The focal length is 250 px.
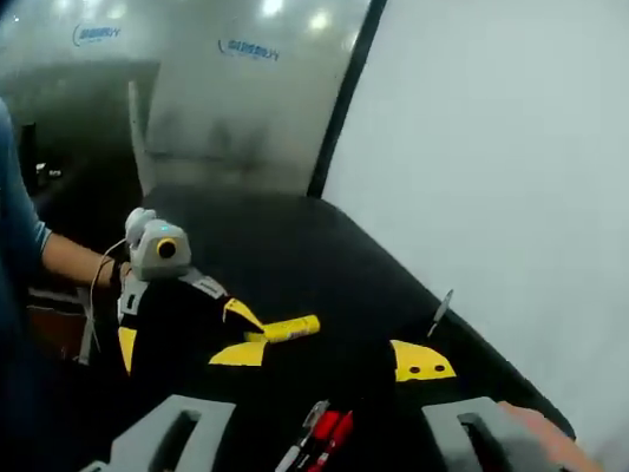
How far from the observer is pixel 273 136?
91.2 centimetres

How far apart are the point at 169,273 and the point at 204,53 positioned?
79.0 cm

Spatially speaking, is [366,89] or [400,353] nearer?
[400,353]

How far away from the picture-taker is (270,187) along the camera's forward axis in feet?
3.372

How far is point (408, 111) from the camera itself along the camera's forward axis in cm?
64.7

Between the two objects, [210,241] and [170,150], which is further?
[170,150]

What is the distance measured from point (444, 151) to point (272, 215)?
0.516 m

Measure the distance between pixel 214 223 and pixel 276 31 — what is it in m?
0.723

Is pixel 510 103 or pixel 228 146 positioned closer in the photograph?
pixel 510 103

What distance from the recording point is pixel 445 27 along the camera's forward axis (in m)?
0.477

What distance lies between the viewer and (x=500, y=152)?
41.2 cm

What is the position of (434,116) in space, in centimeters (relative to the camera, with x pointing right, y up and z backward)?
(32.3, 32.7, -56.6)

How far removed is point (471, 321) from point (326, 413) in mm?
422

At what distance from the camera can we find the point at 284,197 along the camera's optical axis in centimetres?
92.0

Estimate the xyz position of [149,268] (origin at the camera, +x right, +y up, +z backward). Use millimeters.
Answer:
(-194, -39, -245)

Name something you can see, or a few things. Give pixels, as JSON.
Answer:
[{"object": "glass wall", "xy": [195, 99]}]

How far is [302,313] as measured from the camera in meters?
0.404

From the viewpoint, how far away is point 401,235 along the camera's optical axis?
0.683m
